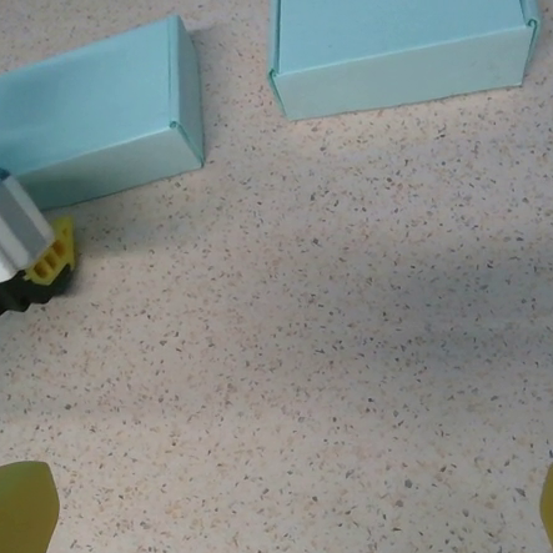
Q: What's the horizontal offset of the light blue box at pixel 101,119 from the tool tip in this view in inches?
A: left 5.0 inches
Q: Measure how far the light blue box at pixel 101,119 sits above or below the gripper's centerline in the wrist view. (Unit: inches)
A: up 1.6 inches
